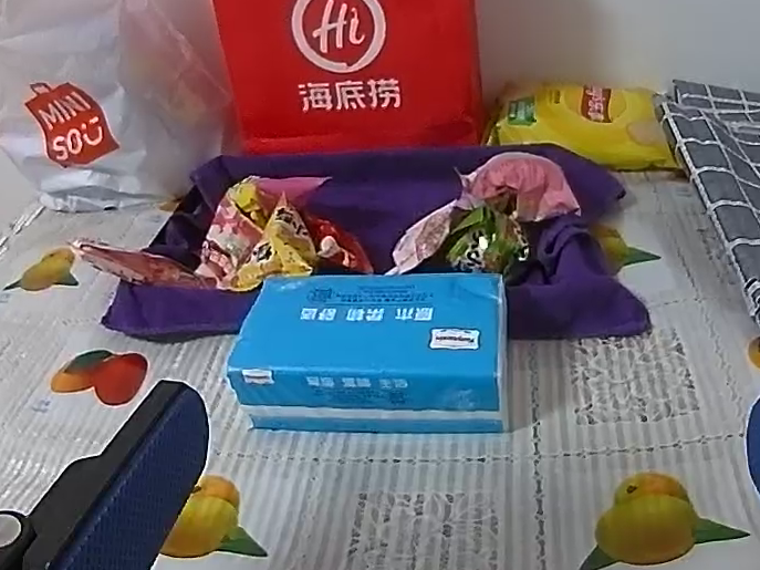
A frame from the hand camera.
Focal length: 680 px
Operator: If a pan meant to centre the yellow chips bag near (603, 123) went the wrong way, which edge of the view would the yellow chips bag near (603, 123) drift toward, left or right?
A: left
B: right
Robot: B
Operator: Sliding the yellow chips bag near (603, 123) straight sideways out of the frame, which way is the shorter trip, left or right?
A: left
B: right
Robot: B
